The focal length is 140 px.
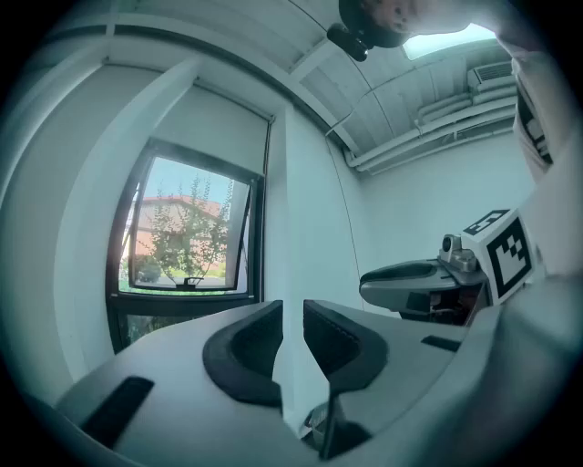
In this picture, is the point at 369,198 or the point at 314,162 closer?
the point at 314,162

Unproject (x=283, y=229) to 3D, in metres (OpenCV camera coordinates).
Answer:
(-0.043, -0.018, 0.709)

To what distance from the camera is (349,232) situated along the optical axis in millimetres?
1229

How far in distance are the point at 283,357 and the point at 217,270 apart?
0.660 metres

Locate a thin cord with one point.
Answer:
[352,239]

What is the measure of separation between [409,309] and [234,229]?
38.73 inches

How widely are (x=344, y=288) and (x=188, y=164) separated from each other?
138.8cm

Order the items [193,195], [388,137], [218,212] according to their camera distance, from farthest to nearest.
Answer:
[388,137]
[218,212]
[193,195]

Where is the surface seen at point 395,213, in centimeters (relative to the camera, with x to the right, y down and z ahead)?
(141.8, -25.9, 160.4)

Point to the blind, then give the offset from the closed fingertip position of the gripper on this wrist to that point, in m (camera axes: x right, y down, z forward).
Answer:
[214,114], offset (-0.571, -0.915, 0.619)

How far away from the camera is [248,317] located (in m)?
0.073

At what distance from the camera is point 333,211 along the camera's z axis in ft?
3.586

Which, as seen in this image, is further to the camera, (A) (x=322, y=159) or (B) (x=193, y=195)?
(A) (x=322, y=159)

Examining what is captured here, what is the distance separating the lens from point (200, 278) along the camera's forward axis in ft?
2.506

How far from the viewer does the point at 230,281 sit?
89.2 centimetres

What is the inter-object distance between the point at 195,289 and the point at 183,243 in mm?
302

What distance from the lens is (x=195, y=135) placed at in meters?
0.625

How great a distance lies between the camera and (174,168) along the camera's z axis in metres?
0.643

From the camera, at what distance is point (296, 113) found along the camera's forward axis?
43.73 inches
